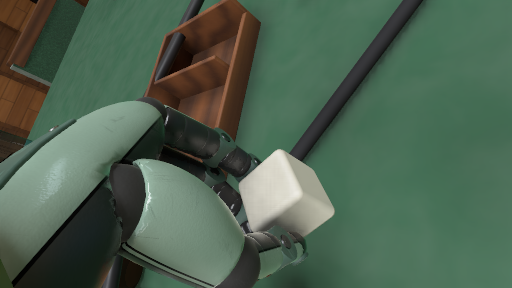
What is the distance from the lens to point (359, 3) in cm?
28.5

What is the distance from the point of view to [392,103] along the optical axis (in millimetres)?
228

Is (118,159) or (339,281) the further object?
(339,281)

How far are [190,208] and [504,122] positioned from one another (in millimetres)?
181

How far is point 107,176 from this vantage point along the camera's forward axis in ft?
0.236

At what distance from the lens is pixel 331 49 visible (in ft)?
0.942

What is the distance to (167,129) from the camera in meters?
0.122

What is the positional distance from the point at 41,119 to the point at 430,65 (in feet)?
3.750

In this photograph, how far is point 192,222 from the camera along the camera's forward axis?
0.079 metres

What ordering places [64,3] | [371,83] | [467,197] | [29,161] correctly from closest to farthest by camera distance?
[29,161], [467,197], [371,83], [64,3]

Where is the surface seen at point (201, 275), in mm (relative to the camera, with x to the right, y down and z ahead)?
(-14, 34, 84)

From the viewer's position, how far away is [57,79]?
1110 mm

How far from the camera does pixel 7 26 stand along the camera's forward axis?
2.585 metres

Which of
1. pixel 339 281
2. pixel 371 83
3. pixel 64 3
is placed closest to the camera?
pixel 339 281

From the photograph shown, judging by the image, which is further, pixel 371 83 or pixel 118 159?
pixel 371 83

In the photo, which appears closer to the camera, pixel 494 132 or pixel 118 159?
pixel 118 159

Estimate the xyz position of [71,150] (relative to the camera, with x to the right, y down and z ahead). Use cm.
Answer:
(-4.0, 0.1, 7.2)

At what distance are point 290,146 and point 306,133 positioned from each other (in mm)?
27

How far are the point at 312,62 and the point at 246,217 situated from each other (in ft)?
0.635

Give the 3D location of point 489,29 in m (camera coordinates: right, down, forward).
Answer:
(0.143, -0.070, 0.202)

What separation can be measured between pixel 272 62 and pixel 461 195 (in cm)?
21.5

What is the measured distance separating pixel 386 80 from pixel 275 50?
0.450 ft

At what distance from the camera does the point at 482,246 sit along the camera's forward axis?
0.165 m
